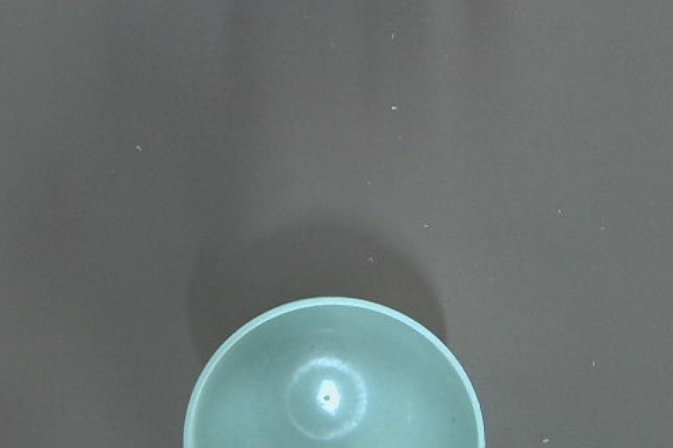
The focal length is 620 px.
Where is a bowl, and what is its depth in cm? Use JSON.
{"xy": [333, 405], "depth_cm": 33.4}
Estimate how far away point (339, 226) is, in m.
0.332
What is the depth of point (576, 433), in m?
0.336
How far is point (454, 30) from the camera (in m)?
0.323
